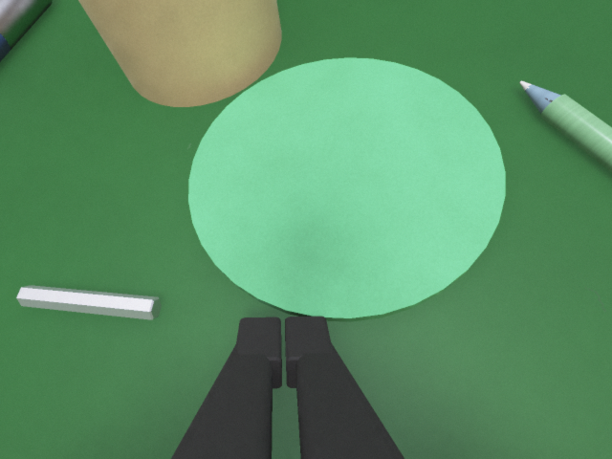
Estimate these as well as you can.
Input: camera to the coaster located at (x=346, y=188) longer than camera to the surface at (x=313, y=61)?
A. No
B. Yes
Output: A. No
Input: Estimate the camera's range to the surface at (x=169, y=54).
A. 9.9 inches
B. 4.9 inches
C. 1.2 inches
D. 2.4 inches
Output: B. 4.9 inches
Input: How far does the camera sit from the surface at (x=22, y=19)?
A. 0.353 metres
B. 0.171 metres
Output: B. 0.171 metres
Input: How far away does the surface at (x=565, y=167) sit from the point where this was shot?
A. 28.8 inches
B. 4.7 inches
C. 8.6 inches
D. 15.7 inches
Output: B. 4.7 inches
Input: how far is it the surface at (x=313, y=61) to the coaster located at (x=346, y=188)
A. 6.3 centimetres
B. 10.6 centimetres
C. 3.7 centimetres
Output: A. 6.3 centimetres
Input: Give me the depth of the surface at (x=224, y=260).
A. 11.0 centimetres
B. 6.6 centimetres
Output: A. 11.0 centimetres
